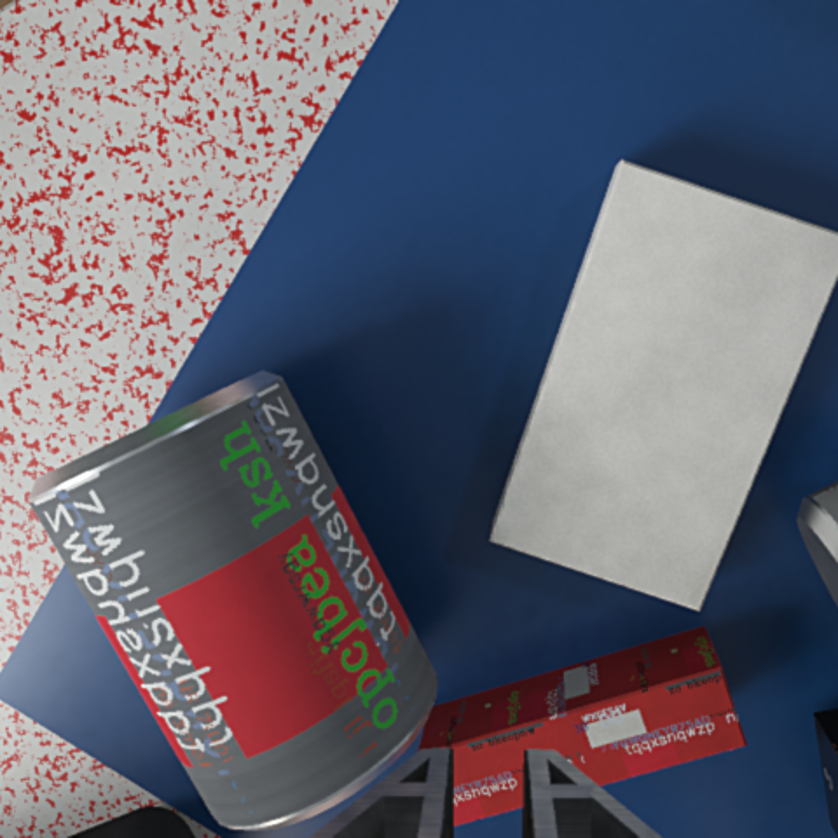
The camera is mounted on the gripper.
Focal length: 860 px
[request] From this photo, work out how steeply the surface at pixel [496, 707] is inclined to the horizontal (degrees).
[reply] 90 deg
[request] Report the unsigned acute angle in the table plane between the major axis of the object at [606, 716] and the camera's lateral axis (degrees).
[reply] 21 deg
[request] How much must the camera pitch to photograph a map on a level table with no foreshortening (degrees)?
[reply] 14 deg
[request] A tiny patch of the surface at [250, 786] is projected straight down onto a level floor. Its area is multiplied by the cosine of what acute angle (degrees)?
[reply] 10 deg
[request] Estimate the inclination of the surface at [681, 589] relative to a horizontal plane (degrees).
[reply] 0 deg
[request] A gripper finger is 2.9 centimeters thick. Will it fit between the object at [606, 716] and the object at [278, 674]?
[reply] no
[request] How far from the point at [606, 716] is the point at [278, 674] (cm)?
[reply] 10.2 centimeters
